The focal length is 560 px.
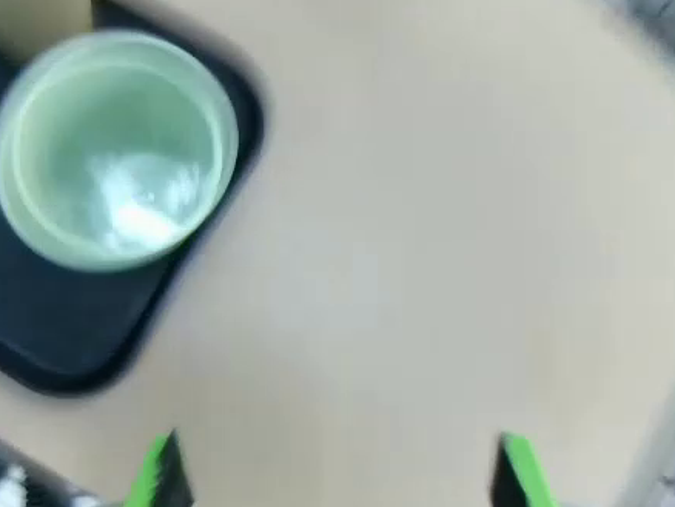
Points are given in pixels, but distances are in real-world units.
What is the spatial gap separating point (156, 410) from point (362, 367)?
0.142 m

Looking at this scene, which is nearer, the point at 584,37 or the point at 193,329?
the point at 193,329

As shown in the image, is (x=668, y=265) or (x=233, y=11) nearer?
(x=233, y=11)

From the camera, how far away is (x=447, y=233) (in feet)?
1.303

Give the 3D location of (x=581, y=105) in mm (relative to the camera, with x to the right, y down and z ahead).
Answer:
(208, -129, 438)

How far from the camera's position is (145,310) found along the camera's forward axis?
33.4cm

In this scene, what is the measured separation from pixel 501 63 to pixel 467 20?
4.4 cm

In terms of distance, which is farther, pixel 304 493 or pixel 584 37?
pixel 584 37

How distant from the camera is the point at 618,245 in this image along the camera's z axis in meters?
0.441

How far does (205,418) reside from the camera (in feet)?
1.136

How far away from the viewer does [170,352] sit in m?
0.342

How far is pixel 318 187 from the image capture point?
1.225 feet

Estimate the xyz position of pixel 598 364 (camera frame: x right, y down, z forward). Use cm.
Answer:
(22.1, 9.1, 43.0)

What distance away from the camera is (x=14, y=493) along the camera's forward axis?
0.422 meters

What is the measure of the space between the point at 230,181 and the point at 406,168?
0.123 meters

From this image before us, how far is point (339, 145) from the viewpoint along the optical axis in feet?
1.242

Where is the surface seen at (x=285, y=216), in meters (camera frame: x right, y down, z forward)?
(-0.034, -0.024, 0.366)

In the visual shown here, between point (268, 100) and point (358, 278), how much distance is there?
13.4 centimetres

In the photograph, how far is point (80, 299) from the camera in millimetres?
324

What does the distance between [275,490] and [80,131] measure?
10.33 inches

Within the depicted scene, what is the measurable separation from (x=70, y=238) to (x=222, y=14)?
240 millimetres
